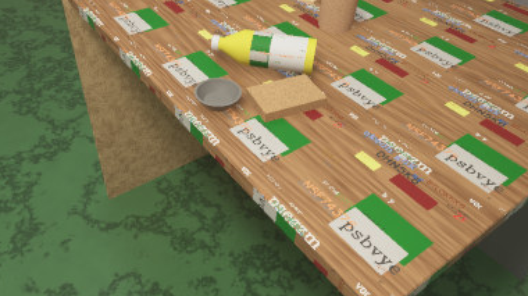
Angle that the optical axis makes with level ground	43°
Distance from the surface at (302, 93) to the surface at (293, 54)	0.08 meters
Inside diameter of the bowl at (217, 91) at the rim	0.07 meters
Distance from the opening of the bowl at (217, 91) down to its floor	0.02 meters
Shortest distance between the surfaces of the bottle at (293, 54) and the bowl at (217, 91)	0.07 meters
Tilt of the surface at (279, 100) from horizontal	1°
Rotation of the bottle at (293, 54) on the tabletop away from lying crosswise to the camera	10°
